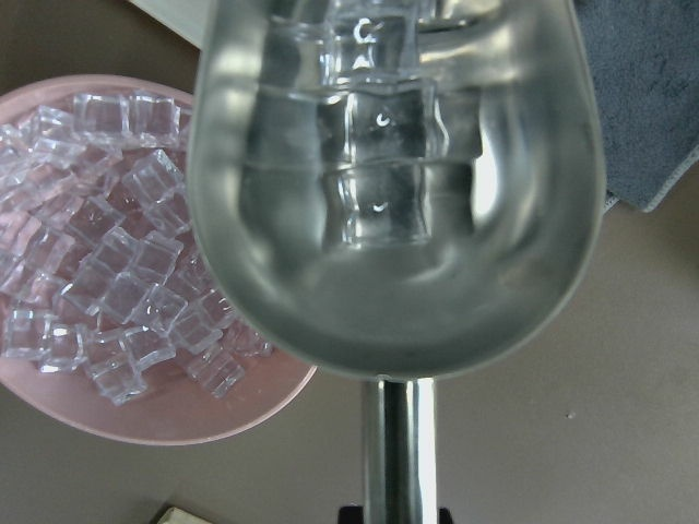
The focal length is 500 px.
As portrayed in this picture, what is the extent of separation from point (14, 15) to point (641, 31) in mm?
351

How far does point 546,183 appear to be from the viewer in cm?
13.4

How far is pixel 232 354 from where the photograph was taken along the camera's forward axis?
315 mm

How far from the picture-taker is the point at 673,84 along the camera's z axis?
0.945 feet

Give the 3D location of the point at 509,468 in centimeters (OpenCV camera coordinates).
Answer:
(13.2, 17.4, 42.1)

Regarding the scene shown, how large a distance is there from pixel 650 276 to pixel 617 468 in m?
0.178

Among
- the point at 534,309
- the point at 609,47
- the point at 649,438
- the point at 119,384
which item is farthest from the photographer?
the point at 649,438

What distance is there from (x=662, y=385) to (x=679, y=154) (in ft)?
0.606

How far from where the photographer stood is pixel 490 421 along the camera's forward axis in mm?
401

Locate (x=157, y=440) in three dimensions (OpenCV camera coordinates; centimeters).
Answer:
(-11.0, 10.3, 28.8)

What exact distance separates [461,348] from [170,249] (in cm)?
22.5

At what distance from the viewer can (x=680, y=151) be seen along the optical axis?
11.82 inches

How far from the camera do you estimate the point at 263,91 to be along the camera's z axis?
0.127 m

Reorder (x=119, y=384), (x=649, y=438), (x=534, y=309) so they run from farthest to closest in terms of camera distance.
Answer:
1. (x=649, y=438)
2. (x=119, y=384)
3. (x=534, y=309)

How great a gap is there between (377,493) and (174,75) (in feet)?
0.899

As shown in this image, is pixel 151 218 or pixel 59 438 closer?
pixel 151 218

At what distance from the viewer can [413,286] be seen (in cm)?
12.3

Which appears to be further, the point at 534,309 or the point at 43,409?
the point at 43,409

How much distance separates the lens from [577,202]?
0.190 meters

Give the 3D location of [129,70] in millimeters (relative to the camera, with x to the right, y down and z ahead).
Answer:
(-131, -112, 298)

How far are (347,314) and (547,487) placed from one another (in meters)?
0.396

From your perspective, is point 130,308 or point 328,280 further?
point 130,308

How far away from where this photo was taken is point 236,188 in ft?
0.404
